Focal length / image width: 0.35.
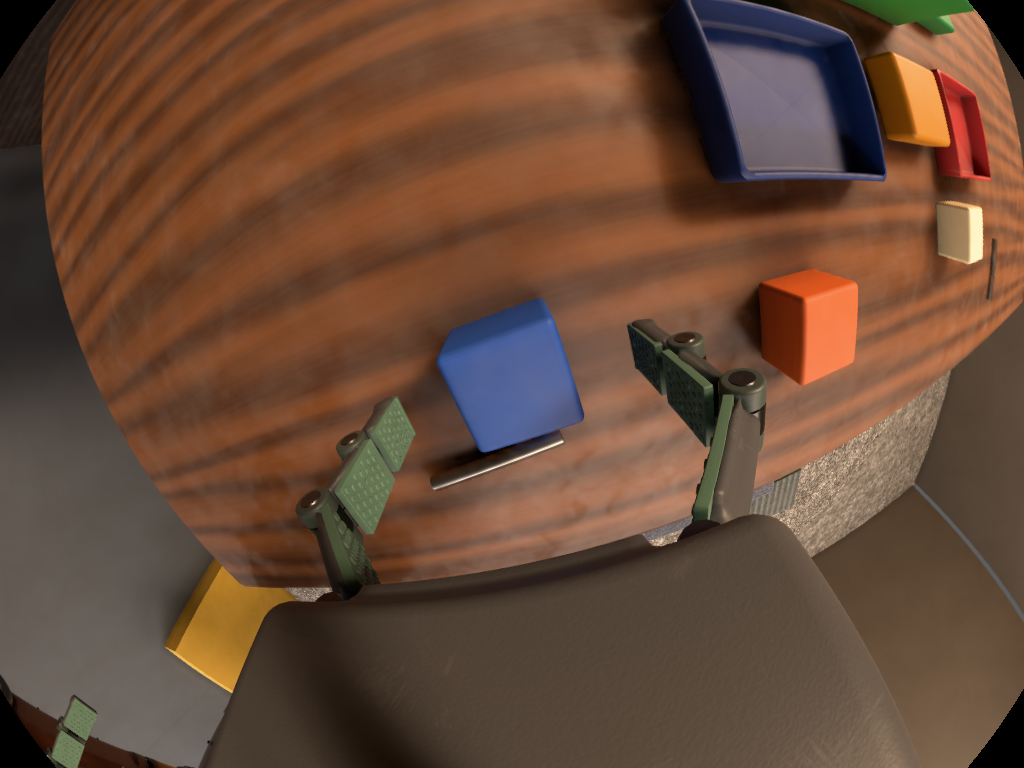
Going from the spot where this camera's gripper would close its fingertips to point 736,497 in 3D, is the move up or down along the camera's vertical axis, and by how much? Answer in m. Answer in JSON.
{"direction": "down", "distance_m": 0.023}

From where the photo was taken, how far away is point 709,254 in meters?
0.192

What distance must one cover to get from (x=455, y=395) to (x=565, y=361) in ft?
0.183

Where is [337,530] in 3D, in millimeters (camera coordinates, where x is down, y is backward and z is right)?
(44, -93, -53)

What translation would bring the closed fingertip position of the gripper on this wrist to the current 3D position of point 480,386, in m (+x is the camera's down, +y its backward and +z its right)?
(-0.001, -0.002, -0.017)

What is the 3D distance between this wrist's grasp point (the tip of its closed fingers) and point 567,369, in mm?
27

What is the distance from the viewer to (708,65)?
0.115 m

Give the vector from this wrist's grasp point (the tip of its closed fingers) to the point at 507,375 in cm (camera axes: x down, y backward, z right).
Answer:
(-0.6, 0.0, -0.4)

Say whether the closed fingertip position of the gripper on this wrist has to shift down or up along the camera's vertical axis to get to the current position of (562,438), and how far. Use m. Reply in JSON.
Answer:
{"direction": "down", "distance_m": 0.034}

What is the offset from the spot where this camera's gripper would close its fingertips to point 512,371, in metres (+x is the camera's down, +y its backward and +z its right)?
(-0.008, 0.001, -0.001)

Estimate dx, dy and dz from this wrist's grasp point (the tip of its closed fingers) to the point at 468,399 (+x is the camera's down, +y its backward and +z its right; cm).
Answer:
(0.5, -0.5, -2.3)

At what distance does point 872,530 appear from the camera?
142.1 cm

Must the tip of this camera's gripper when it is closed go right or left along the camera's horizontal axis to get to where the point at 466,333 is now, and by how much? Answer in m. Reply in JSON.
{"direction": "left", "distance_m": 0.025}

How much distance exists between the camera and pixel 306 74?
136mm

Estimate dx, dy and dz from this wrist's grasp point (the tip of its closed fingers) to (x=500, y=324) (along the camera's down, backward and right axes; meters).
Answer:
(-0.032, -0.007, -0.007)

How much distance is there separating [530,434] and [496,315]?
0.223 feet

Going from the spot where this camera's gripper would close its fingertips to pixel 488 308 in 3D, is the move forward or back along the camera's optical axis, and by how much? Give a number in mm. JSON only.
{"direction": "forward", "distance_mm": 36}

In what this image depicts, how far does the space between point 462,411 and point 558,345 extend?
0.058 meters

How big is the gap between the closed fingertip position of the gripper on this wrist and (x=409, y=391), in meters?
0.090

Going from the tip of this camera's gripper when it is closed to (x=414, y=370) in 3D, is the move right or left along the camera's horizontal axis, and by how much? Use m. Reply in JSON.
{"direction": "left", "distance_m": 0.064}
